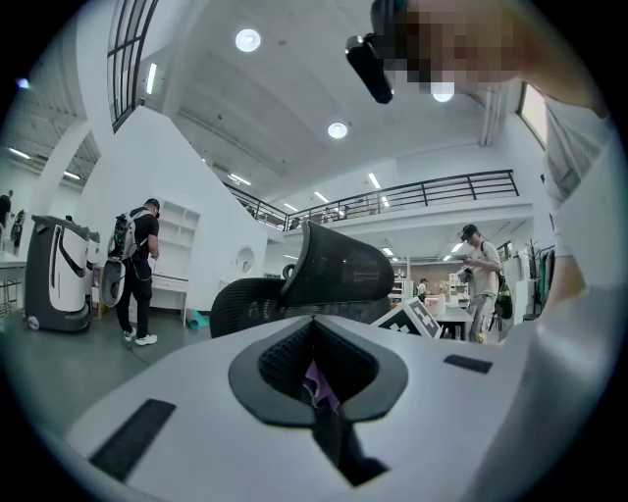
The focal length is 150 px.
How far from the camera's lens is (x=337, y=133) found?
131.33 inches

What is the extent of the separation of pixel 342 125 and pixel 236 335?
175.72 inches

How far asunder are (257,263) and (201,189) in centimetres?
198.3

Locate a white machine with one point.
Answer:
(59, 275)

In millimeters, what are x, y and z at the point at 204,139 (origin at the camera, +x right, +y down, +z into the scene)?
(-3873, -3793, 3840)

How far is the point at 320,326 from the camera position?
0.094 meters

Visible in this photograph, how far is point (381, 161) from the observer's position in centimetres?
383.3

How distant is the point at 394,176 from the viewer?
3.844 m

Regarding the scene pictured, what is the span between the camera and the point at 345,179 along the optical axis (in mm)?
4856

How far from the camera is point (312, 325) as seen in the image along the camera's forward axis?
0.099 m

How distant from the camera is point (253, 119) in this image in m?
3.591

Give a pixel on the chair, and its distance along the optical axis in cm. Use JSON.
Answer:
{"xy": [334, 264], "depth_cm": 29.6}

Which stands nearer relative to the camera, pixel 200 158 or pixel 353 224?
pixel 200 158

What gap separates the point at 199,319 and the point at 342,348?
2.812m

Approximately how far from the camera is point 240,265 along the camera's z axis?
10.085ft

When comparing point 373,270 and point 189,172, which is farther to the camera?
point 189,172

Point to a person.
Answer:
(137,271)

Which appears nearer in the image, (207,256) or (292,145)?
(207,256)

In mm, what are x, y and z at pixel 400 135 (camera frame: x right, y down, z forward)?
(2434, -3086, 3188)

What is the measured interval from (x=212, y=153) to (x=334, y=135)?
4636mm
